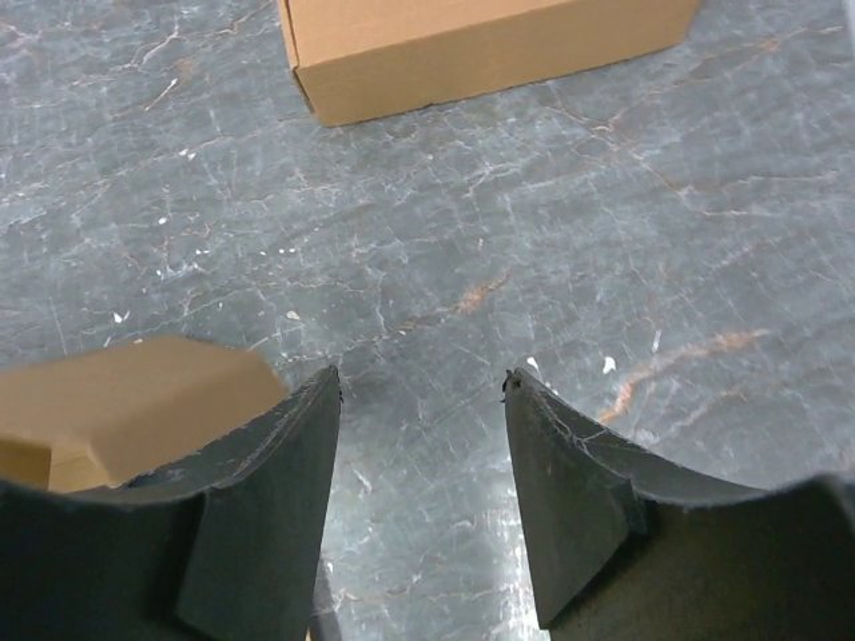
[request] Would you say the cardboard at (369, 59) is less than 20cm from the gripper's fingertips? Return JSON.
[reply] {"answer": false}
